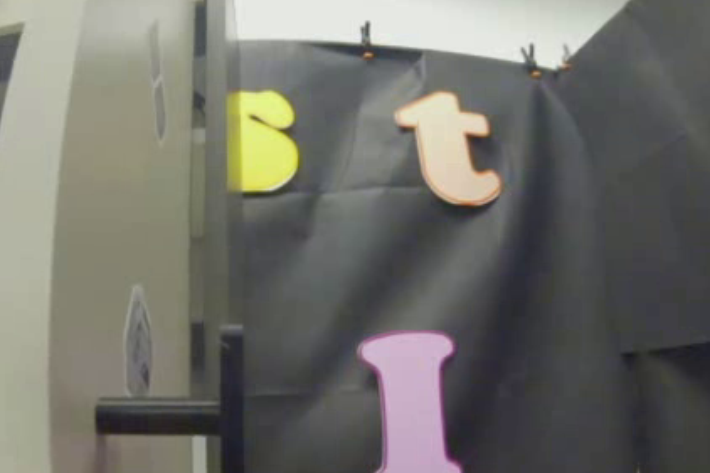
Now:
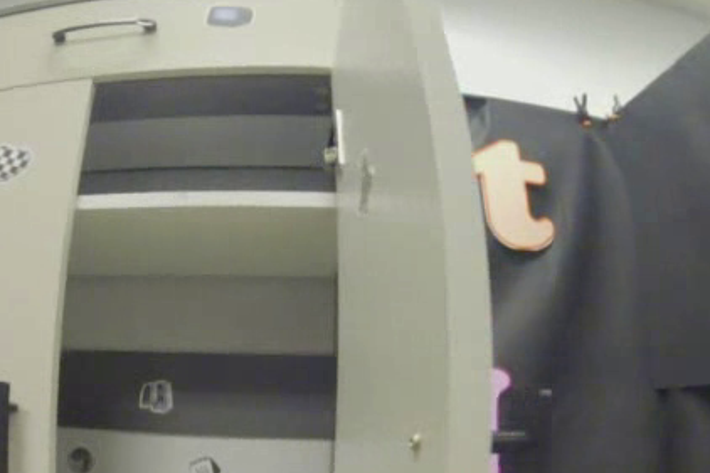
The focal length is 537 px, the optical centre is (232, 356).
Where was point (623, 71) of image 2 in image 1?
[571, 21]
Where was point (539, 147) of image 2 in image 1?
[481, 98]
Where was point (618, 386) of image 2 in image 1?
[579, 351]
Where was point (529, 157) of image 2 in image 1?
[469, 108]
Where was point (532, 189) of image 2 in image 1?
[474, 141]
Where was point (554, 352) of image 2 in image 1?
[505, 316]
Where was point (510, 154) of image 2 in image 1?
[448, 105]
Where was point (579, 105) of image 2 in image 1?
[527, 55]
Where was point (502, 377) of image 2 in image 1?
[444, 344]
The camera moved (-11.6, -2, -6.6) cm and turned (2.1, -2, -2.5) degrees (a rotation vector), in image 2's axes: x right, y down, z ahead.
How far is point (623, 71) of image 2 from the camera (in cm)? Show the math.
Same point in image 1: (571, 21)
Lens distortion: too large to triangulate
Depth ≈ 97.7 cm
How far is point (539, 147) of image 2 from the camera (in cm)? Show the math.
Same point in image 1: (481, 98)
Lens distortion: too large to triangulate
Depth ≈ 100.9 cm
